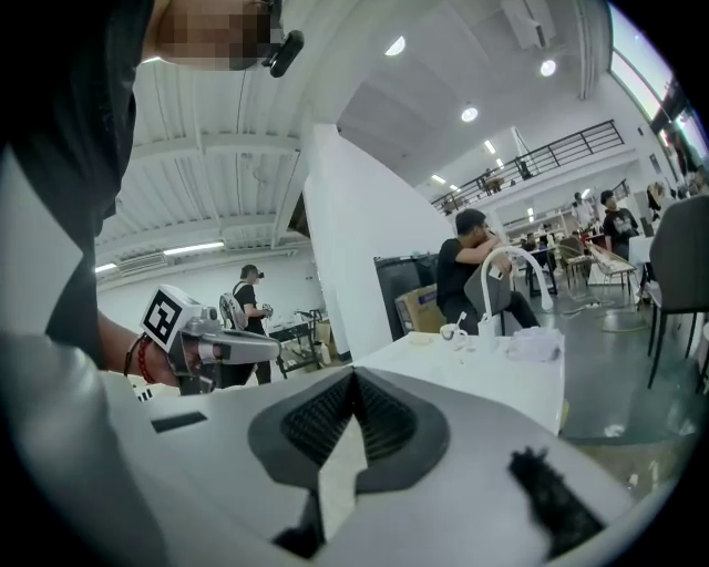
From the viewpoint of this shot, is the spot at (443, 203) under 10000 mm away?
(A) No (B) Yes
(B) Yes

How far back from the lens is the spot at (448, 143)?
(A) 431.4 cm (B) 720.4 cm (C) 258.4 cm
(A) 431.4 cm

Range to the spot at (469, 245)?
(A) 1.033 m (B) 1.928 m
(A) 1.033 m

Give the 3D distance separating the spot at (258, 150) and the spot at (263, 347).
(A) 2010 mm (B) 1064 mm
(A) 2010 mm

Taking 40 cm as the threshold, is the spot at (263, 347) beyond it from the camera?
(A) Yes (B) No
(B) No

